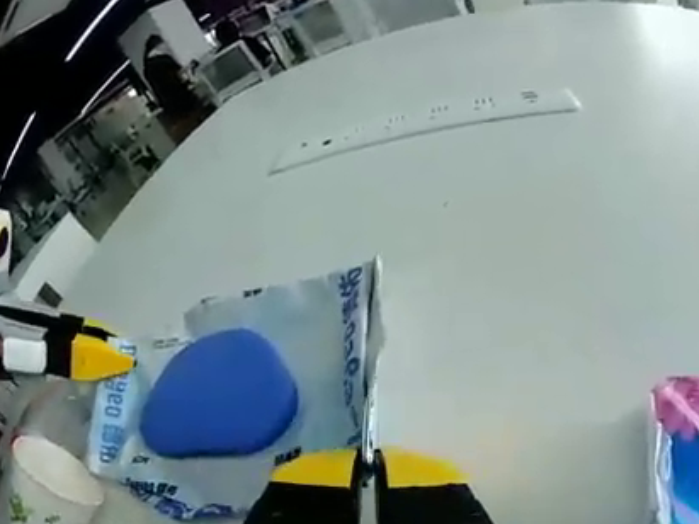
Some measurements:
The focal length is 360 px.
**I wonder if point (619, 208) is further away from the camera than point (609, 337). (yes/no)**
Yes

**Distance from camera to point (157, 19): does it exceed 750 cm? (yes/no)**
No

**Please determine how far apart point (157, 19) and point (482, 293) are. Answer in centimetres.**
566.4

